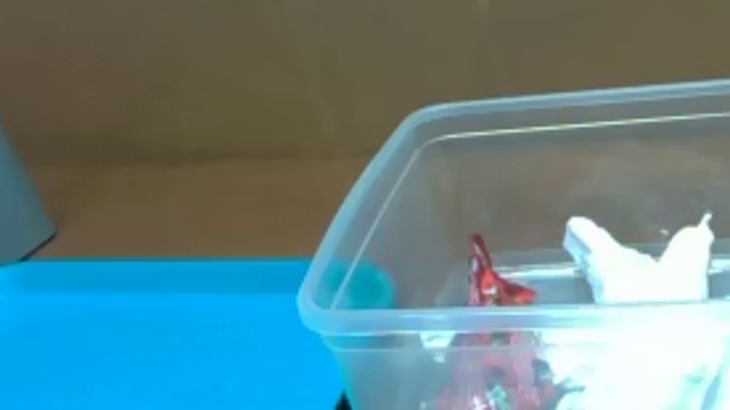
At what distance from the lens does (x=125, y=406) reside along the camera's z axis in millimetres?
454

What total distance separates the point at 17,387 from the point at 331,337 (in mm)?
269

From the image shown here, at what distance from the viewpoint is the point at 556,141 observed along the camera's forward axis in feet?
1.377

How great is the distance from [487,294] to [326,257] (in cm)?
10.4

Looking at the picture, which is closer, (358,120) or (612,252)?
(612,252)

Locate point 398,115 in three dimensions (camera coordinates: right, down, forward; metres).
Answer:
(0.028, -0.069, 0.666)

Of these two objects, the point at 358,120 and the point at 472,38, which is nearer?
the point at 472,38

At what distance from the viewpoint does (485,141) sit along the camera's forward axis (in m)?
0.428

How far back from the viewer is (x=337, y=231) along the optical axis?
0.338 metres

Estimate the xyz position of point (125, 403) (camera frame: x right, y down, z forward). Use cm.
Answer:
(-11.3, 9.7, 45.6)

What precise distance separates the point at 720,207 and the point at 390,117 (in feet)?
1.009

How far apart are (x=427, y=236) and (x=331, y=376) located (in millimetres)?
82

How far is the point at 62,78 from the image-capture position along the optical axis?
758mm

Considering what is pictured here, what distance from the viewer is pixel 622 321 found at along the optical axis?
251 mm

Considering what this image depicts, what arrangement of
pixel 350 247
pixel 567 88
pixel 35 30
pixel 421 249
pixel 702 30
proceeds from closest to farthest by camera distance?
pixel 350 247, pixel 421 249, pixel 702 30, pixel 567 88, pixel 35 30

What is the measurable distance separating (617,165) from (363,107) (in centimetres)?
28.9

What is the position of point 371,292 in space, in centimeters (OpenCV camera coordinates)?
(0.4, 3.4, 34.8)

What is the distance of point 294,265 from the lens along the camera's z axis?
1.679 ft

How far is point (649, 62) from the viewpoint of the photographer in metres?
0.577

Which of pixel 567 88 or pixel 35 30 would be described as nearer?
pixel 567 88

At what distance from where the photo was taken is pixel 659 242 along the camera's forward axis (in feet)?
1.430

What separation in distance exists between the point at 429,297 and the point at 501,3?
0.256 m

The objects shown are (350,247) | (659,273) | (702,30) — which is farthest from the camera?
(702,30)
